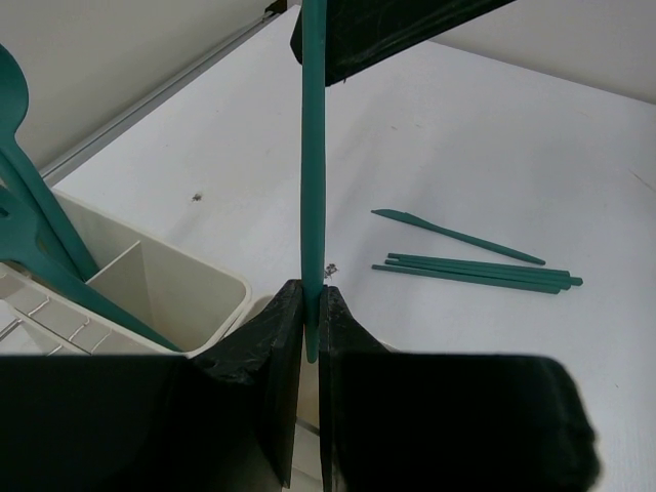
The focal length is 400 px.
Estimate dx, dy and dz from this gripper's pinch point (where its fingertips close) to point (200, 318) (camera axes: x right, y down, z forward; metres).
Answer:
(-0.056, 0.017, 0.047)

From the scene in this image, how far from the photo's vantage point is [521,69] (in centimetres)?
68.3

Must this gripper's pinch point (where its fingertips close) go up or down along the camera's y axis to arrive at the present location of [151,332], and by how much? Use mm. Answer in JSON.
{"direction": "down", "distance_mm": 20}

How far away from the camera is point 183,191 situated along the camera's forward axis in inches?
17.40

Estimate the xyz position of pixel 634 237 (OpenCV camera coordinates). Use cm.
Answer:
(35.2, -1.4, 45.7)

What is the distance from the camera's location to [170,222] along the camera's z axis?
1.353ft

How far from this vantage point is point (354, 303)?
37.2 cm

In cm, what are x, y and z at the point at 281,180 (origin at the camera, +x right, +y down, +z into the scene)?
(-5.4, -7.9, 46.4)

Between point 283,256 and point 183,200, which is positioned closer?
point 283,256

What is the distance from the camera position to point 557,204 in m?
0.480

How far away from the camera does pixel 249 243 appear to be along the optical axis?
40.5 centimetres

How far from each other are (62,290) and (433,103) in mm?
564

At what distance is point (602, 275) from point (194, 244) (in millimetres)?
422

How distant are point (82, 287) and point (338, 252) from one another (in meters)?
0.275

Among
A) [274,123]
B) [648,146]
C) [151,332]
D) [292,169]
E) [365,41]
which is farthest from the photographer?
[648,146]

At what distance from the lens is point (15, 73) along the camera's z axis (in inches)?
7.09

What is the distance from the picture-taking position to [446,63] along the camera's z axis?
674 millimetres

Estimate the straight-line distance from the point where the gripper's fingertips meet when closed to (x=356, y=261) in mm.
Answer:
255

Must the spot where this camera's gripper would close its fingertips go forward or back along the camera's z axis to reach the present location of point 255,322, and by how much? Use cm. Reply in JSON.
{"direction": "back", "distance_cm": 4.6}

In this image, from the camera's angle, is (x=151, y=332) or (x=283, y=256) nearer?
(x=151, y=332)

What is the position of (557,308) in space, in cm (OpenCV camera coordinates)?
(22.2, 5.7, 38.8)

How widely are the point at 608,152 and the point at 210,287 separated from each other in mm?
601

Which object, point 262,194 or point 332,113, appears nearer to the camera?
point 262,194

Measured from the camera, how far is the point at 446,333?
36.1 centimetres

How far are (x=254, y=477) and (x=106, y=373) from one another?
42 mm

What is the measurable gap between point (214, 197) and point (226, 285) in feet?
0.937

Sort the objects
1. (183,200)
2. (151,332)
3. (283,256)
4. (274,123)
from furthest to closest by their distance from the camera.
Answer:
(274,123), (183,200), (283,256), (151,332)
